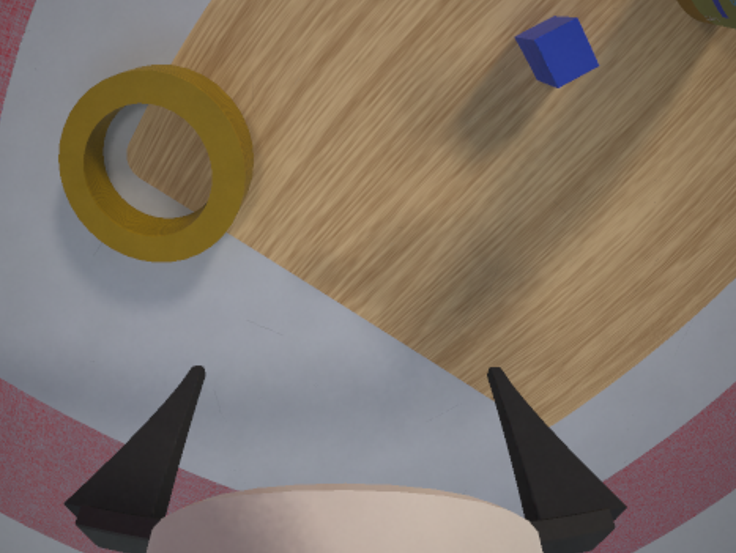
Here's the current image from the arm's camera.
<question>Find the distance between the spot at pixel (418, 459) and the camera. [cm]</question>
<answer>38.7 cm</answer>
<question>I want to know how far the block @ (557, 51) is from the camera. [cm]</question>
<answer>17.3 cm</answer>
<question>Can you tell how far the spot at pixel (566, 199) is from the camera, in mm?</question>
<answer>245 mm</answer>
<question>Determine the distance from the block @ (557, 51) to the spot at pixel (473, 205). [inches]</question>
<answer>4.0 in</answer>
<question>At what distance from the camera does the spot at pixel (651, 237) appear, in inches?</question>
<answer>10.2 in</answer>
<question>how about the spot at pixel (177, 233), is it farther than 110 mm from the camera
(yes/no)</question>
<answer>yes</answer>
